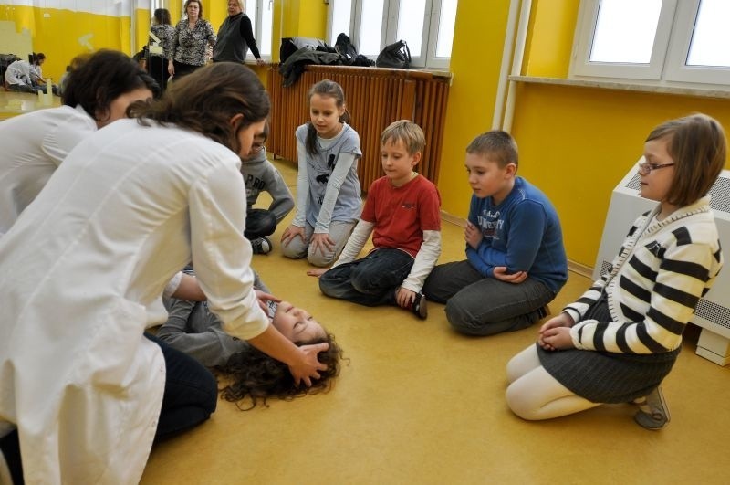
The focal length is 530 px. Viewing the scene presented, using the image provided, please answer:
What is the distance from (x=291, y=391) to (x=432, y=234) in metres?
0.95

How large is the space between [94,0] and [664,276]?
4.87 m

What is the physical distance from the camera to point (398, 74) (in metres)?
3.71

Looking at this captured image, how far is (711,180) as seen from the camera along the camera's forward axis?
1336 millimetres

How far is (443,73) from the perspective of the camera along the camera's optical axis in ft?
11.1

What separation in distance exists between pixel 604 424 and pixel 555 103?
1.83 metres

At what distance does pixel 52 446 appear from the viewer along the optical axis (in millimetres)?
862

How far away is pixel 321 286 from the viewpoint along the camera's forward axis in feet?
7.42

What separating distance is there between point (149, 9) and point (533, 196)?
16.2 feet

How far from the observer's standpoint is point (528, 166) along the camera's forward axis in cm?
298

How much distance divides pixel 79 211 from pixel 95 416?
14.0 inches

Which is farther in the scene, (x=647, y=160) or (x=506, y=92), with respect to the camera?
(x=506, y=92)

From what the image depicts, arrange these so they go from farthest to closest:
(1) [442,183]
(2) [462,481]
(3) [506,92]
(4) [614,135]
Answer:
(1) [442,183] > (3) [506,92] > (4) [614,135] > (2) [462,481]

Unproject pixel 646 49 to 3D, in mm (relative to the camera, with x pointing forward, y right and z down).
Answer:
(2564, 1371, -938)

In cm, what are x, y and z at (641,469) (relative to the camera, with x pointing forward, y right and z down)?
(134, 70, 58)

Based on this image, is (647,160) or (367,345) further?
(367,345)

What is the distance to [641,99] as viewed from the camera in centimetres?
238

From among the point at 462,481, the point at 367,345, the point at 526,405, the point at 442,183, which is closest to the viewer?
the point at 462,481

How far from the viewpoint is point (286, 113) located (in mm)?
5270

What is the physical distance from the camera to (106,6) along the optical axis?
459 centimetres

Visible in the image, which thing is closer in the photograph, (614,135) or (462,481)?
(462,481)

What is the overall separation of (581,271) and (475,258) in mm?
872

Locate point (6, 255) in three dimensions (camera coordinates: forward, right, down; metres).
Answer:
(0.92, -0.63, 0.02)
